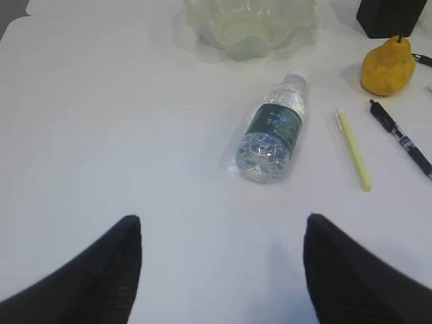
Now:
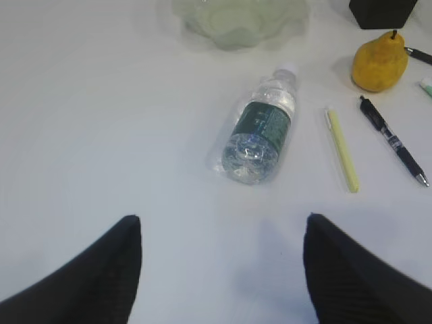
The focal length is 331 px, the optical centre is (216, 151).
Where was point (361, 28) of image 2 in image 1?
[369, 37]
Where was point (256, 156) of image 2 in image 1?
[269, 154]
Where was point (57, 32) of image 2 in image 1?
[78, 46]
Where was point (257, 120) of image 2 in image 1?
[269, 120]
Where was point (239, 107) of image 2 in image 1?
[252, 111]
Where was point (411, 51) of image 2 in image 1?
[419, 57]
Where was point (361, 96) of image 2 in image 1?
[371, 100]
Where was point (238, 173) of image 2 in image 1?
[251, 172]
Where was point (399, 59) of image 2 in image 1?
[406, 62]
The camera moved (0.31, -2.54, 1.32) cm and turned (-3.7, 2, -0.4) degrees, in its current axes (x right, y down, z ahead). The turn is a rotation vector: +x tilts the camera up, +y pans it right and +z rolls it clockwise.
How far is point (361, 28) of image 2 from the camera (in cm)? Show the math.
Match in image 1: (369, 37)
Lens distortion: small
With the camera's turn undone = (369, 37) rotated by (3.7, -2, 0.4) degrees = (360, 16)
Disparity in y = 16 - 28 = -12 px
Pixels from centre = 16 - 151 = -135 px
Depth = (focal length * move down - pixels from centre * move ahead) / disparity = (331 * (-2.54) - (-135) * 1.32) / (-12) = (-840.74 - (-178.2)) / (-12) = -662.54 / (-12) = 55.2 cm
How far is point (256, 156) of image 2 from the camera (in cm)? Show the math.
Match in image 1: (269, 154)
Lens distortion: small
With the camera's turn undone = (269, 154) rotated by (3.7, -2, 0.4) degrees = (257, 133)
Disparity in y = 133 - 156 = -23 px
Pixels from centre = 133 - 151 = -18 px
Depth = (focal length * move down - pixels from centre * move ahead) / disparity = (331 * (-2.54) - (-18) * 1.32) / (-23) = (-840.74 - (-23.76)) / (-23) = -816.98 / (-23) = 35.5 cm
